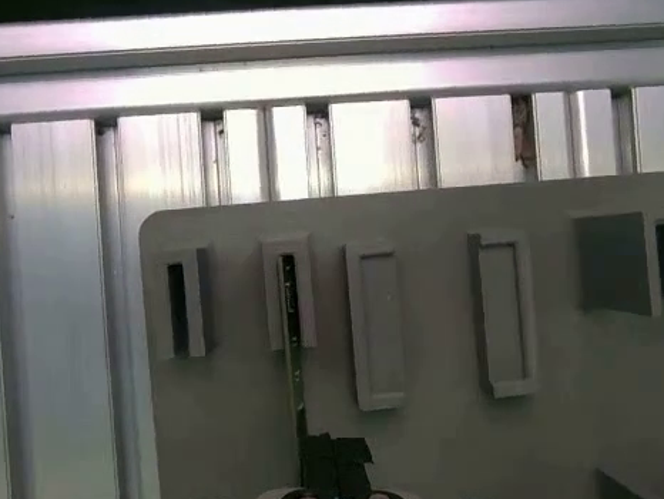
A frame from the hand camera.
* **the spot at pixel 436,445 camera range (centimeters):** 21.0
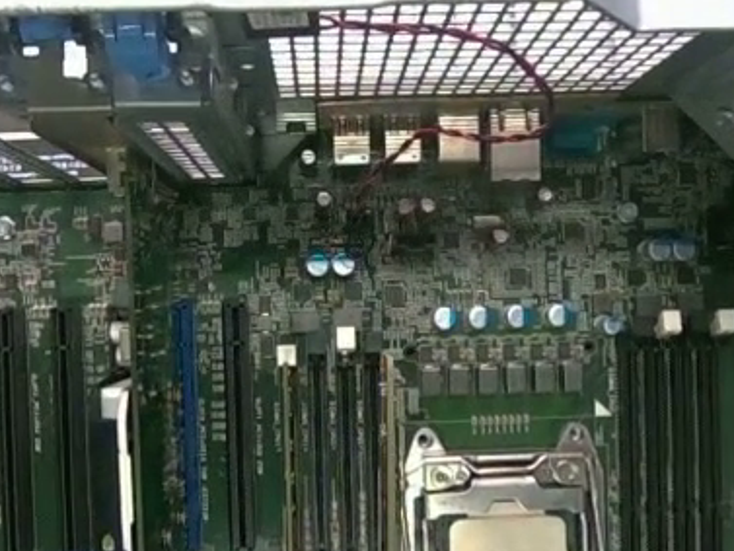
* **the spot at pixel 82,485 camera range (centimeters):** 27.1
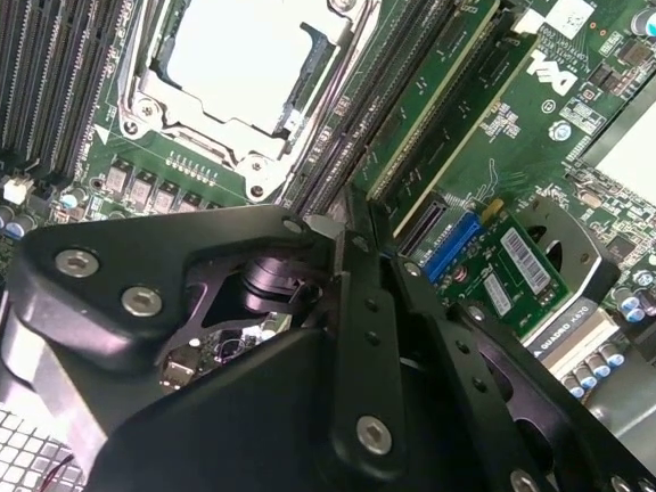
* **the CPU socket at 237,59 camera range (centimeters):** 15.8
